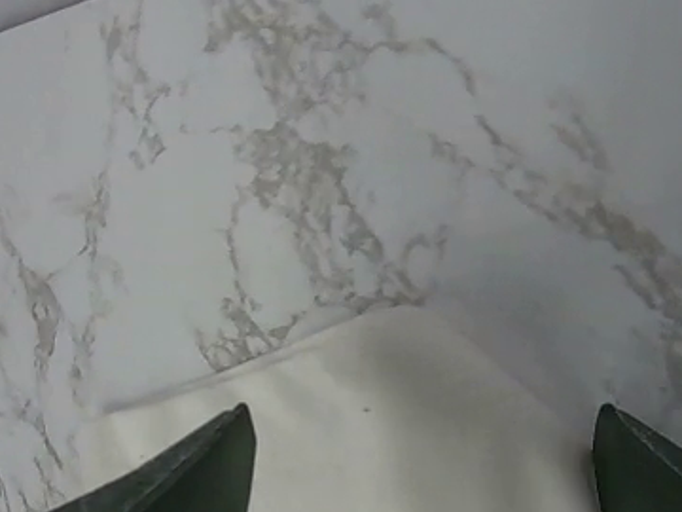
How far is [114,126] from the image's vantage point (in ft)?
0.720

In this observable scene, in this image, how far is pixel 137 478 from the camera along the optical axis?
0.109m

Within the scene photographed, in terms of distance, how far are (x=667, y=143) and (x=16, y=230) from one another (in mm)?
191

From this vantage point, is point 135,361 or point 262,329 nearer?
point 262,329

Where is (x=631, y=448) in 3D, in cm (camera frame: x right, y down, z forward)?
(5.1, 3.4, 12.4)

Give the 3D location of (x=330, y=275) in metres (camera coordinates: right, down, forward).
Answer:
(-0.002, 0.005, 0.182)

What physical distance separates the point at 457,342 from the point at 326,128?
0.199 ft

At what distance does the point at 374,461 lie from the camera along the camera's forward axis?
0.175 m

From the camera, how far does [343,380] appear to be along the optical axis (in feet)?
0.591

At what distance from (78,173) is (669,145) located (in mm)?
163

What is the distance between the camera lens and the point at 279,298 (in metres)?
0.190

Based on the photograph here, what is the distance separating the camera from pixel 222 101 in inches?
7.87

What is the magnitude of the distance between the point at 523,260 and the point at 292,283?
60mm

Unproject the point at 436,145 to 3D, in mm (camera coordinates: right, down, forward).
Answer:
(22, -25, 168)

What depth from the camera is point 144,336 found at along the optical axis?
0.700 feet

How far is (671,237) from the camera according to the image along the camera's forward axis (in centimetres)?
14.1

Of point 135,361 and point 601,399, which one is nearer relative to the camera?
point 601,399

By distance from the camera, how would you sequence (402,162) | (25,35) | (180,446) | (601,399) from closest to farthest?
(180,446)
(601,399)
(402,162)
(25,35)

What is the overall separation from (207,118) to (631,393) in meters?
0.127

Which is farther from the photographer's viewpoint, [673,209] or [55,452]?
[55,452]

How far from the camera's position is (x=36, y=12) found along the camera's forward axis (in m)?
0.237

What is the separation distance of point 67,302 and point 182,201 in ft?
0.175

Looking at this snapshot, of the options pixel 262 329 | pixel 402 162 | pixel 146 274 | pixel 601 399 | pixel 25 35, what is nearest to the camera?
pixel 601 399
